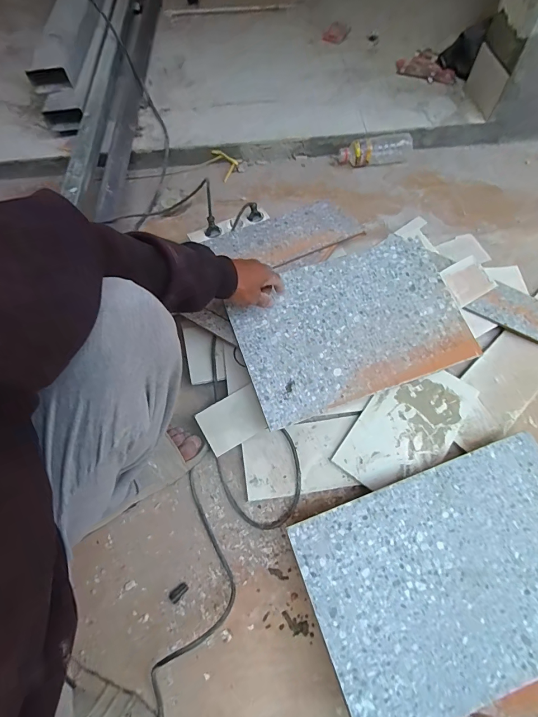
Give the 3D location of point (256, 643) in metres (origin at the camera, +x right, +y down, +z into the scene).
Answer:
(-0.017, 0.389, 0.488)

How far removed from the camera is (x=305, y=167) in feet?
3.044

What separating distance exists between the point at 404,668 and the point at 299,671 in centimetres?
13.9

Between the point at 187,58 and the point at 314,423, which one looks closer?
the point at 314,423

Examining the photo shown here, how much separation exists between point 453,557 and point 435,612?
69 mm

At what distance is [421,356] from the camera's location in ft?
1.982

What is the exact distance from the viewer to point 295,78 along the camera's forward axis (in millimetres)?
1000

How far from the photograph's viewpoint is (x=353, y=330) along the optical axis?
1.994 ft

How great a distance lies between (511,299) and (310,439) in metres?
0.453

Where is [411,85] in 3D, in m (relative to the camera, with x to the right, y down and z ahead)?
(0.390, -0.748, 0.981)

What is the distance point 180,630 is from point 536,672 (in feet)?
1.469

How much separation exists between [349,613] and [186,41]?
5.046 feet

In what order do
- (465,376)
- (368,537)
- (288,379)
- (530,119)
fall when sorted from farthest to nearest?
(530,119), (465,376), (288,379), (368,537)

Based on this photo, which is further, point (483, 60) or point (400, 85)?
point (400, 85)

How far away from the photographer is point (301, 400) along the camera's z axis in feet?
1.852

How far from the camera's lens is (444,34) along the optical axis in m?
1.122

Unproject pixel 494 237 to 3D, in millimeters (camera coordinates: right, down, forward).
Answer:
(502, -270, 797)

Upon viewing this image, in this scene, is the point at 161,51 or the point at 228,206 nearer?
the point at 228,206

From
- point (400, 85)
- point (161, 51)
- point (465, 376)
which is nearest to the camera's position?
point (465, 376)

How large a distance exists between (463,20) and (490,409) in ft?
4.514

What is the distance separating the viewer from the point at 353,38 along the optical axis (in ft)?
3.603

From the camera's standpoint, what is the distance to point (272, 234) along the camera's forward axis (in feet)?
2.408

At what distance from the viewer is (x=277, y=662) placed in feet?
1.571
